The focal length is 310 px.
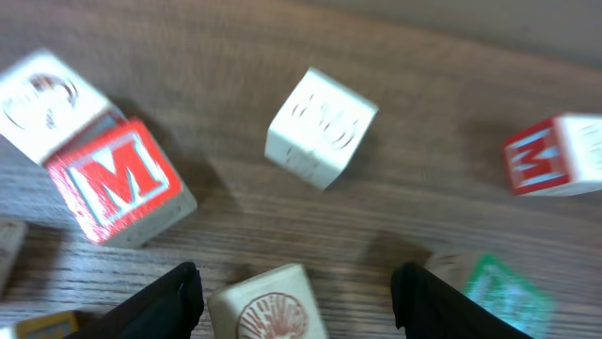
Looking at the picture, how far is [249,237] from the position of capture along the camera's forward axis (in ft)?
0.419

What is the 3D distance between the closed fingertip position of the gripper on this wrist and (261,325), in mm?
17

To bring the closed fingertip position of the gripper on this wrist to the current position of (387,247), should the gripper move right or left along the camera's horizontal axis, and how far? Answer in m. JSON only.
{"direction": "right", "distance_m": 0.039}

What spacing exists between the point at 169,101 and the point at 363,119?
8.8 cm

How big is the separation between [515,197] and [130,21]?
0.704ft

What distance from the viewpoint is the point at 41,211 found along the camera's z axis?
0.117m

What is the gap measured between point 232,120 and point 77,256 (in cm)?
8.2

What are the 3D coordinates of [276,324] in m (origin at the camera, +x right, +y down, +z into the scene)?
(-0.007, 0.044, 0.086)

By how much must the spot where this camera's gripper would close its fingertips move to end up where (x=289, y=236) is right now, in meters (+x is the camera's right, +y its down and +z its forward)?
(-0.004, -0.005, 0.035)

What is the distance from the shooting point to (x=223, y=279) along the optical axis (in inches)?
4.79

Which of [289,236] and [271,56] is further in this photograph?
[271,56]

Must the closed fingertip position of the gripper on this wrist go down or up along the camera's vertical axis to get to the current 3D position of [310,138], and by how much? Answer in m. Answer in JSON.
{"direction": "up", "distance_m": 0.045}

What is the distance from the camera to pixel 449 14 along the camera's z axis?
0.182 meters

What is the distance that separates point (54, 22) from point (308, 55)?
12.1 cm

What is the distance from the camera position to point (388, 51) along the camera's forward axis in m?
0.172

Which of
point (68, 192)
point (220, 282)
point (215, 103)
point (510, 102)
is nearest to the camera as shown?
point (68, 192)

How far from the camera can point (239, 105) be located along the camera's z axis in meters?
0.144

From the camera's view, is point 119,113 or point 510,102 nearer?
point 119,113

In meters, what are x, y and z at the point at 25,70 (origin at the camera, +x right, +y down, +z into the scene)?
(-0.093, -0.034, 0.102)

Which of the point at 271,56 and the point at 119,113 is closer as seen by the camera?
the point at 119,113

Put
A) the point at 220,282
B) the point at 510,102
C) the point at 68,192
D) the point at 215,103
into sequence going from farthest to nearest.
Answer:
the point at 510,102 > the point at 215,103 > the point at 220,282 > the point at 68,192

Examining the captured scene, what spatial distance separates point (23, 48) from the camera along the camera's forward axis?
0.444ft

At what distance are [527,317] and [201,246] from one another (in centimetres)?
12.1

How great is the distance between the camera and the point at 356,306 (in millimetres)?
127

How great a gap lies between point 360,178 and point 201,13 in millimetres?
118

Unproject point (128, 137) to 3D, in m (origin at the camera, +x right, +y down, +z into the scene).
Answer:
(-0.057, -0.011, 0.100)

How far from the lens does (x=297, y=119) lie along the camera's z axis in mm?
111
